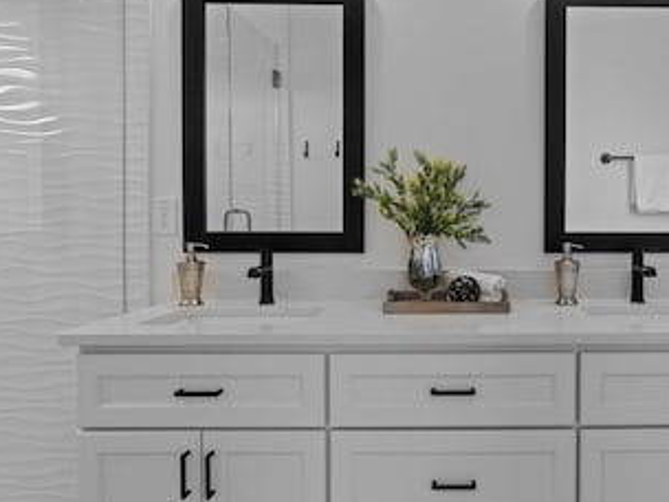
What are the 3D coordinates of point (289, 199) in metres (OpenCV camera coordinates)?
(-0.13, -0.16, 2.41)

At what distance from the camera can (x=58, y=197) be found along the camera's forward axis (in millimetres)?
2206

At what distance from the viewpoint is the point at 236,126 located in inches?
95.2

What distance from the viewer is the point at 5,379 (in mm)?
2006

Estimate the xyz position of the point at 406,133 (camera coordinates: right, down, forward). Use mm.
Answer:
(219, -354, 2368)

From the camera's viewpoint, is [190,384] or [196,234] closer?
[190,384]

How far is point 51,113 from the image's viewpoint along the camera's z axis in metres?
2.16

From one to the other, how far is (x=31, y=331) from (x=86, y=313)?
22 centimetres

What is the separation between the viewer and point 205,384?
1.88 metres

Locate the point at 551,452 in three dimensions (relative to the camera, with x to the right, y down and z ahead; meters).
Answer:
(0.50, 0.46, 1.78)

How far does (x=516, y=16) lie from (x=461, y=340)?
108 centimetres

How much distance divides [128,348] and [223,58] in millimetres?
958

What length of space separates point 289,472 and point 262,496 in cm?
8

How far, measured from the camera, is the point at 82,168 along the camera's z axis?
2314mm

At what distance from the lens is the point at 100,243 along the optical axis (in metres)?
2.37

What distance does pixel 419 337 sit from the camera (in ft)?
5.89

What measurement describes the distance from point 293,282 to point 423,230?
443 millimetres

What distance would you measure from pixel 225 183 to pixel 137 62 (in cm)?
44

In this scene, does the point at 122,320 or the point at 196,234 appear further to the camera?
the point at 196,234

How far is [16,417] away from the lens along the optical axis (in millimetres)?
2051

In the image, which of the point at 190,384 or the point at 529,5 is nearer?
the point at 190,384
